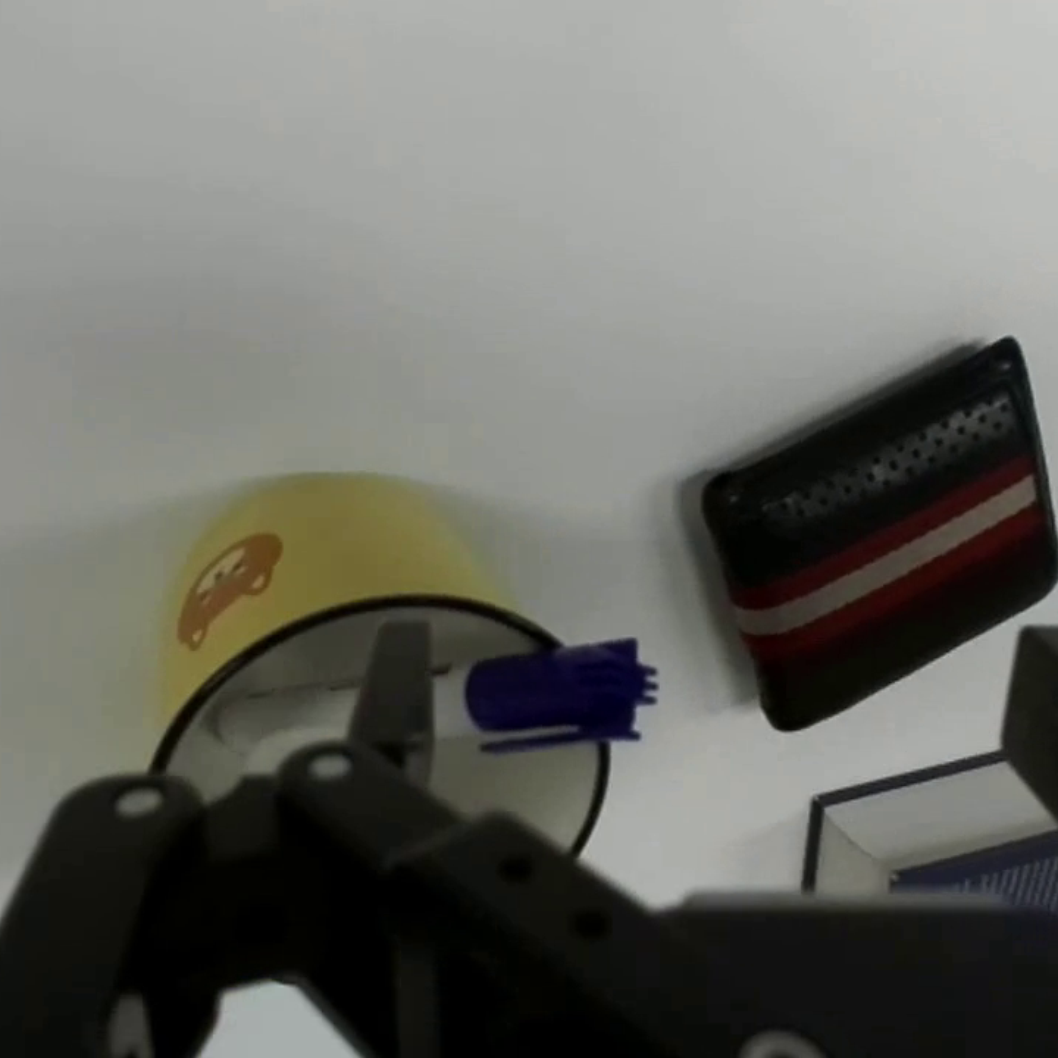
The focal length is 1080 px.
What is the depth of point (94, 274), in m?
0.24
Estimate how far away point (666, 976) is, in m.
0.08
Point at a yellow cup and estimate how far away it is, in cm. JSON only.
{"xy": [332, 556], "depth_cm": 23.6}
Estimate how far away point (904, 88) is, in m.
0.28
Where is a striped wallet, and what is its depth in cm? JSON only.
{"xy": [880, 526], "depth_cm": 31.2}
